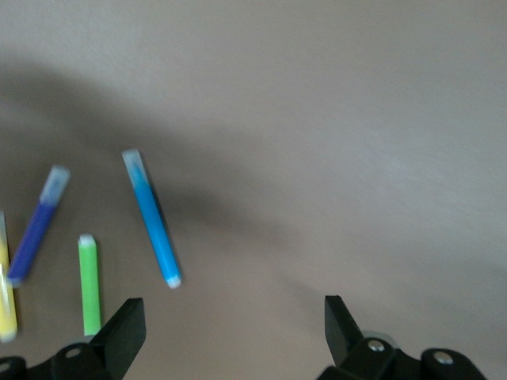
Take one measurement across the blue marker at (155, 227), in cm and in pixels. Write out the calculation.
Real span ≈ 13.5 cm
Edge pixels: (129, 150), (176, 287)
Span in pixels = sqrt((176 - 129)^2 + (287 - 150)^2) = 145 px
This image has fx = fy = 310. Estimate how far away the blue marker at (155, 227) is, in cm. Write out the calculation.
Distance = focal length * real span / span in pixels = 310 * 13.5 / 145 = 28.9 cm
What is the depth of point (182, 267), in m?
0.29
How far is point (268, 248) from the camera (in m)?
0.29
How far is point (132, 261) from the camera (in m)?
0.30
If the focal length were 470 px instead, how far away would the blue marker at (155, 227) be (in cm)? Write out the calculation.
Distance = focal length * real span / span in pixels = 470 * 13.5 / 145 = 43.8 cm
